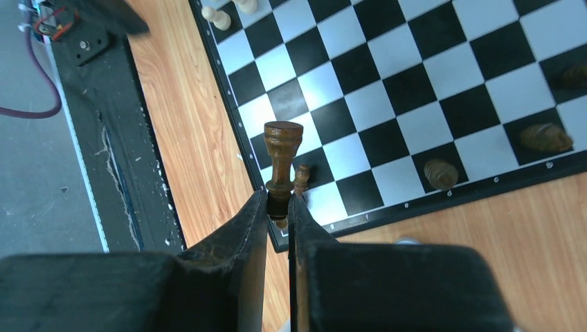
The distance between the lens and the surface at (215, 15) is 26.5 cm.
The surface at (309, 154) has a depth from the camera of 25.8 cm.
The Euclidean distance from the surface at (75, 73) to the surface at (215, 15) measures 24.0 cm.
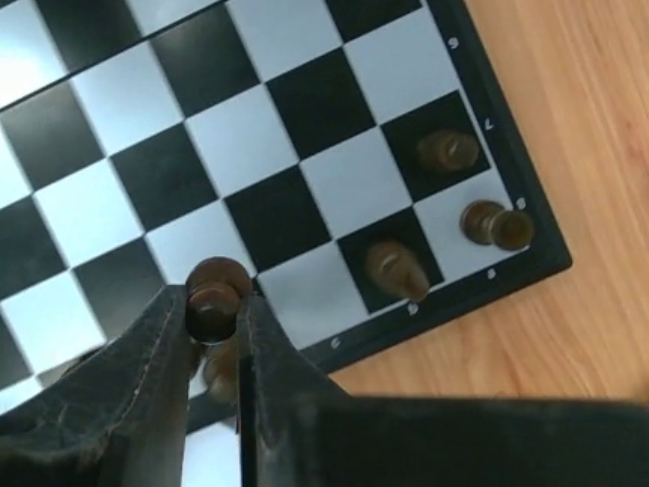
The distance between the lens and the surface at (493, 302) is 26.9 cm.
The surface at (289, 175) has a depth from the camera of 23.8 cm.
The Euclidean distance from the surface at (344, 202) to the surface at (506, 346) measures 9.2 cm.
